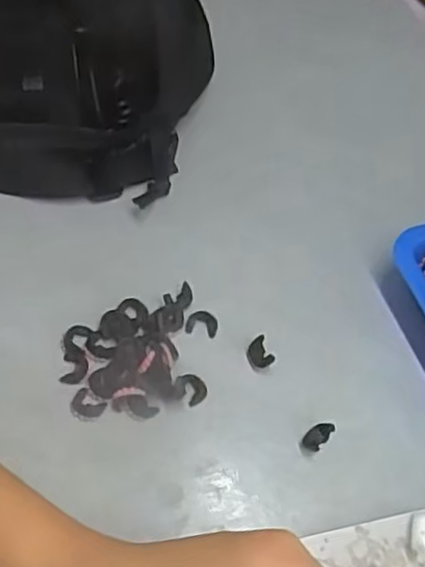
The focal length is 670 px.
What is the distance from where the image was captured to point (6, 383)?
1.039ft

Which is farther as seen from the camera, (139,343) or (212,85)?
(212,85)

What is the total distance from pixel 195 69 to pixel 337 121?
0.11 meters

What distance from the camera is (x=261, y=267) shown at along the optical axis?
378 mm

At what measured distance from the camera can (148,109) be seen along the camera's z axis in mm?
406

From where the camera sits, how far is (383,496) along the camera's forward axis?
29.2 cm

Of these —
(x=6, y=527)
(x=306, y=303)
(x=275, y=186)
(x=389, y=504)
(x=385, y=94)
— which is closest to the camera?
(x=6, y=527)

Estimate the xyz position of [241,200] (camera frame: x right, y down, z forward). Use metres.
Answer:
(0.017, -0.046, 0.408)

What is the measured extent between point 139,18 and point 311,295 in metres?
0.18

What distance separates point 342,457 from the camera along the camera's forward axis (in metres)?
0.31

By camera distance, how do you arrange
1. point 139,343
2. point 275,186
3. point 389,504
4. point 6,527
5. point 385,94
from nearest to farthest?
1. point 6,527
2. point 389,504
3. point 139,343
4. point 275,186
5. point 385,94

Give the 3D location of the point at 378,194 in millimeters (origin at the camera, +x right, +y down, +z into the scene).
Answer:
(102, -52, 428)

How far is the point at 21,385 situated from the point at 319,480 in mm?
147

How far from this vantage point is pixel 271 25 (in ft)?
1.62

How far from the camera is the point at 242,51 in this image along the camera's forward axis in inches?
18.74

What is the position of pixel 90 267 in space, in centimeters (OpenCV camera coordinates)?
(-6.4, -0.7, 36.2)

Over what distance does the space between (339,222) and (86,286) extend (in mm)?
158

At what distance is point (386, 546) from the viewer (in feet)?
0.91

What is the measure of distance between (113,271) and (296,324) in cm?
9.9

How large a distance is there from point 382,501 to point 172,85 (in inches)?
10.08

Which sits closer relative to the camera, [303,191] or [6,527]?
[6,527]

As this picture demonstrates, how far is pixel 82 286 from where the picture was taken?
353mm

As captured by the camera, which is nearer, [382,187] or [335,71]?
[382,187]
